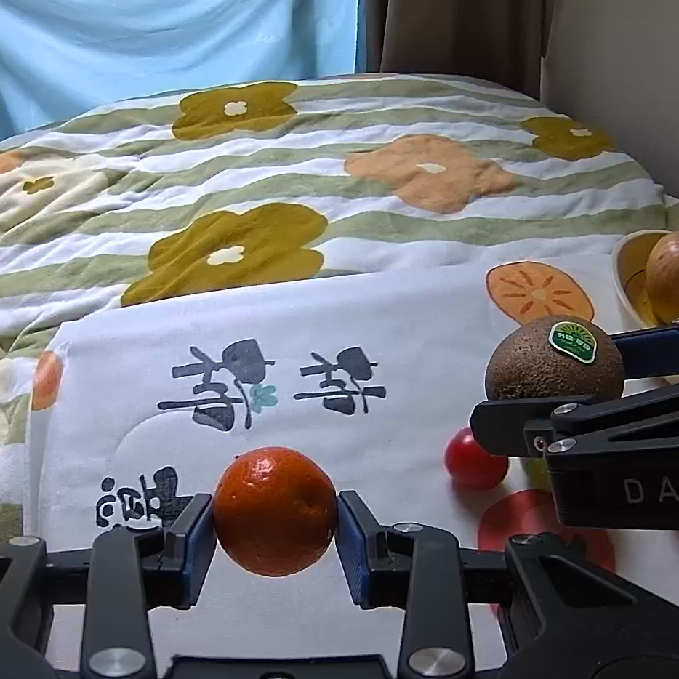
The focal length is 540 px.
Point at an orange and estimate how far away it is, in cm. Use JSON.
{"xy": [276, 514], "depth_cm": 13.2}
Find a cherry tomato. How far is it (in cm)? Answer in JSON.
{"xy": [474, 468], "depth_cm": 24.8}
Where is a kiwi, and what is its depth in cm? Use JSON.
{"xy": [526, 366], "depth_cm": 16.3}
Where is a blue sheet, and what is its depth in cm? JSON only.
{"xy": [41, 18], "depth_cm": 111.8}
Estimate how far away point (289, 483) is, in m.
0.136
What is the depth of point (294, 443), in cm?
28.7
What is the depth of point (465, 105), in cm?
102.2
